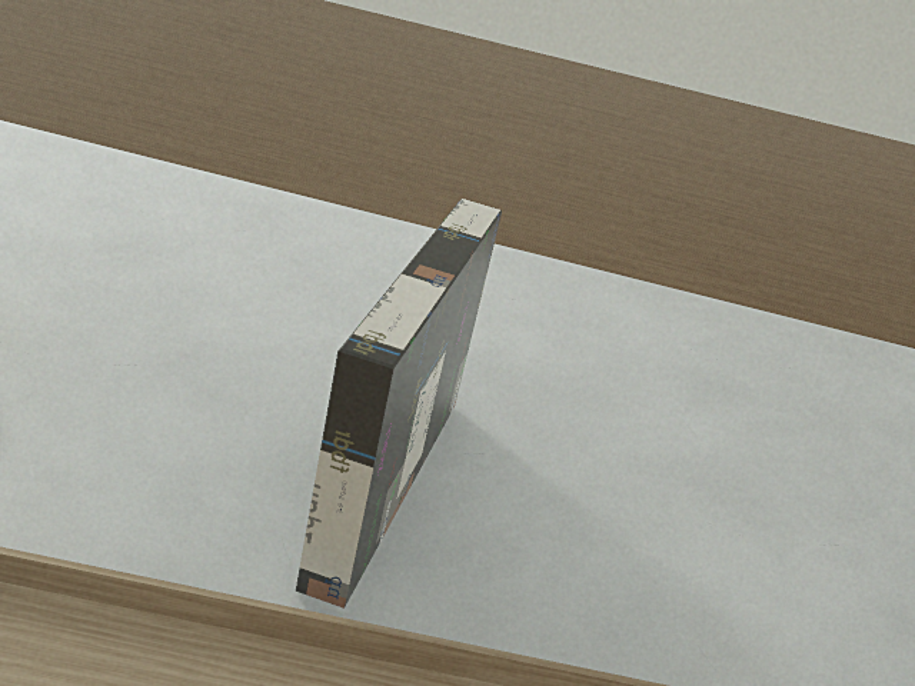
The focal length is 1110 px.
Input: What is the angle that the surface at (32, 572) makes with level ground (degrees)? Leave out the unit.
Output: 90
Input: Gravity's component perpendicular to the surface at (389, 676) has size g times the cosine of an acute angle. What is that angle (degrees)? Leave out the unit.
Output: 0
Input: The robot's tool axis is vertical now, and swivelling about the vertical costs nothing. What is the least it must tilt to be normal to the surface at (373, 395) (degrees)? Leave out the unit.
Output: 90
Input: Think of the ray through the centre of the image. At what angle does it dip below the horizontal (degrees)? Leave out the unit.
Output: 29
